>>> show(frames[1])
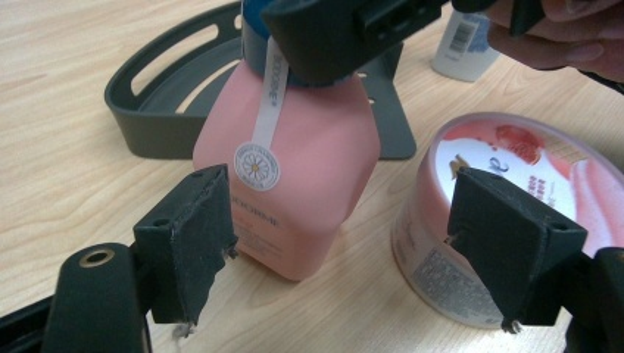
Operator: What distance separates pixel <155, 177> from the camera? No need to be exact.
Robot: 22 cm.
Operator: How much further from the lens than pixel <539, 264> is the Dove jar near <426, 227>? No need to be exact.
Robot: 9 cm.
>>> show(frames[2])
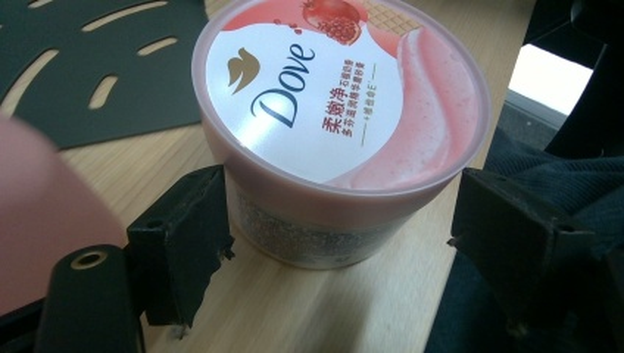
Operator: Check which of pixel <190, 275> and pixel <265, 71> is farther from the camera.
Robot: Pixel <265, 71>.
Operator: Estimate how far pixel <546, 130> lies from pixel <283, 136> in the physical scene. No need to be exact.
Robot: 127 cm.
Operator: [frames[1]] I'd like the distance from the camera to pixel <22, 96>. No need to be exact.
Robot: 26 cm.
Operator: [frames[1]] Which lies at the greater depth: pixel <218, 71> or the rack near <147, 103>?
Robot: Pixel <218, 71>.
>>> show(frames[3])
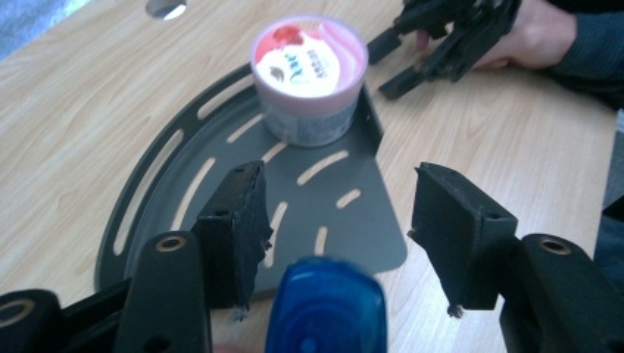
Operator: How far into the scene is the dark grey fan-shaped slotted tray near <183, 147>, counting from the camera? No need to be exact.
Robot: 29 cm.
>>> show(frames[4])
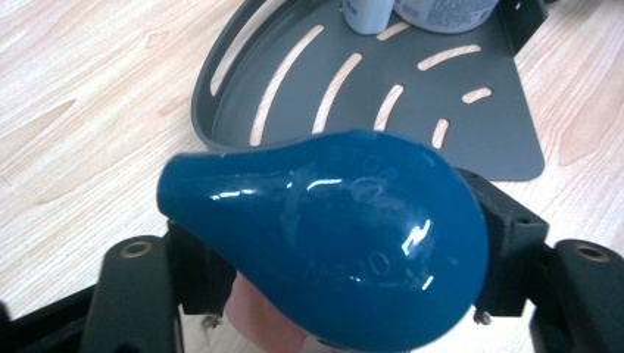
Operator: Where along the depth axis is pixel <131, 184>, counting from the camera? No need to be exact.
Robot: 20 cm.
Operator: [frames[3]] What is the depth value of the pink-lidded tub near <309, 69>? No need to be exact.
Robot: 25 cm.
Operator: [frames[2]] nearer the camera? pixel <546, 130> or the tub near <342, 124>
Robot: The tub near <342, 124>.
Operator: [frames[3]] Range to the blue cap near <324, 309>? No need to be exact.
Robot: 9 cm.
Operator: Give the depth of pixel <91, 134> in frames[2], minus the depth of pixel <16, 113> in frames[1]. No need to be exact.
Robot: -9 cm.
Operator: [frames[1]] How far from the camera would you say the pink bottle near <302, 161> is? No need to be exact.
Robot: 12 cm.
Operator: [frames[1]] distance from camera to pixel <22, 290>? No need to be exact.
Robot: 17 cm.
